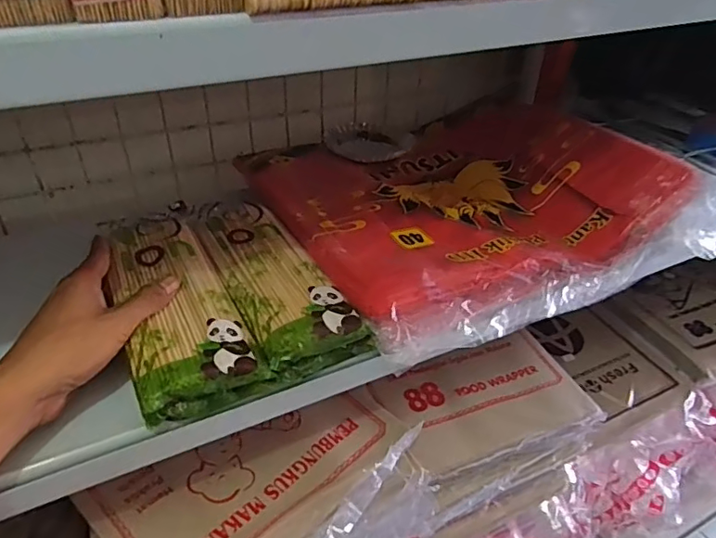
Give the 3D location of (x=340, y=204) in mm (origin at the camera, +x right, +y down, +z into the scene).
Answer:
(-18, -66, 545)

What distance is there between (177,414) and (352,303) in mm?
152

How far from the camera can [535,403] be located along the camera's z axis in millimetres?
654

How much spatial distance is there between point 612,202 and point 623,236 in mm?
39

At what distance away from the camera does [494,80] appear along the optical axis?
0.81 m

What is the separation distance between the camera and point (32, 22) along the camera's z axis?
24.5 cm

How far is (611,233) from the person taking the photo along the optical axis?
535 millimetres

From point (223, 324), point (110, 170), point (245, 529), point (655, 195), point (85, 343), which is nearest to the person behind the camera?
point (85, 343)

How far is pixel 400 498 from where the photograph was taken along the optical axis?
49.8 centimetres

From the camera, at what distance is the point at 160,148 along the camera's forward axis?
636 millimetres

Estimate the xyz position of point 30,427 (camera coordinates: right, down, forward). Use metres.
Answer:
(-0.206, 0.100, 0.335)

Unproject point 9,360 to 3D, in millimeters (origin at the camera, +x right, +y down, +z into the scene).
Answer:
(-214, 56, 328)

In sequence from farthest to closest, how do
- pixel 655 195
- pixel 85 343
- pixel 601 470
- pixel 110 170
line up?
pixel 601 470 → pixel 110 170 → pixel 655 195 → pixel 85 343

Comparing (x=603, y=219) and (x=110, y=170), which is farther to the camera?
(x=110, y=170)

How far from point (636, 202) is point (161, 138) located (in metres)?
0.53

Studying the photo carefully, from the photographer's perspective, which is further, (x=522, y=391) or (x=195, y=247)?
(x=522, y=391)

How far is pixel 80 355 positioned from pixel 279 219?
0.23m

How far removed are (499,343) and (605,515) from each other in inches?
17.18

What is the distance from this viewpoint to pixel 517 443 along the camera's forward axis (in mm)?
611

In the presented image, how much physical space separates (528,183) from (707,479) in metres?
0.85

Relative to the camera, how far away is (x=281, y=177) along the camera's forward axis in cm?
59.7

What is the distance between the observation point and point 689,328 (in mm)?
891

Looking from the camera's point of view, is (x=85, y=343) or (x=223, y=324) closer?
(x=85, y=343)
